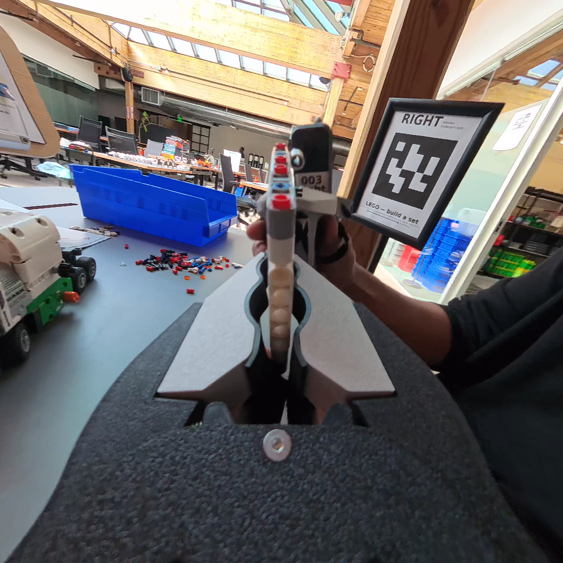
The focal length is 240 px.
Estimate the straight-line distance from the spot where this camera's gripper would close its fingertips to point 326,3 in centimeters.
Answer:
656.2

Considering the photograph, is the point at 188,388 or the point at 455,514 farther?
the point at 188,388

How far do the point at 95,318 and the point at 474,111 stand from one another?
0.74 m

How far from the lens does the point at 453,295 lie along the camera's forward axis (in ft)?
6.99

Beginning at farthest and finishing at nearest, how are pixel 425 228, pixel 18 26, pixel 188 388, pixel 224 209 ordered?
pixel 18 26
pixel 224 209
pixel 425 228
pixel 188 388

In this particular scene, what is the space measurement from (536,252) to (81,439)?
7.16m

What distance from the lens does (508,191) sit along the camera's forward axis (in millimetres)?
1807

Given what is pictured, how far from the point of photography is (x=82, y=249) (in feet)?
1.23

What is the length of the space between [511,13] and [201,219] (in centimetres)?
373.1

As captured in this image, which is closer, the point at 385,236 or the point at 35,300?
the point at 35,300

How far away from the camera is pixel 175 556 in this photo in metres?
0.04

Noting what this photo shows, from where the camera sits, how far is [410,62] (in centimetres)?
65.8

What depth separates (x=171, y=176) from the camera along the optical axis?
3.53 meters

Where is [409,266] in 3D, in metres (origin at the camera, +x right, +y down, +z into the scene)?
(1.863, -0.216, 3.447)

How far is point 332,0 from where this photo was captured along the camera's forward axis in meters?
3.68

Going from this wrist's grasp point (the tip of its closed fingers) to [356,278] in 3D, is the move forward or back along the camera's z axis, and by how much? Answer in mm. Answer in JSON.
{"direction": "forward", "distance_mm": 152}

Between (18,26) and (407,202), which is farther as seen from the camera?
(18,26)

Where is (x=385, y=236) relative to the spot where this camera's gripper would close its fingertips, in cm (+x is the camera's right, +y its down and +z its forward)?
(30.0, -11.4, 52.8)

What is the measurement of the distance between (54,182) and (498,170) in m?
5.73

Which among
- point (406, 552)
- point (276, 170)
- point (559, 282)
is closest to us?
point (406, 552)

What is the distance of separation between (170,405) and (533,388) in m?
0.35

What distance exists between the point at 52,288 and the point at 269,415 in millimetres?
223

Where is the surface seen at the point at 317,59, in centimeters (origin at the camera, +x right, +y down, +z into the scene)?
(66.2, -406.5, 431.7)

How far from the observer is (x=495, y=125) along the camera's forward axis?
2.17m

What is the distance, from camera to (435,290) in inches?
118.78

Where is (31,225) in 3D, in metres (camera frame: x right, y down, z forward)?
(-0.201, -0.045, 0.190)

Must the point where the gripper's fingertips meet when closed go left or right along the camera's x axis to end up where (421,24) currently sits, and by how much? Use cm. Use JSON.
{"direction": "right", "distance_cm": 37.2}
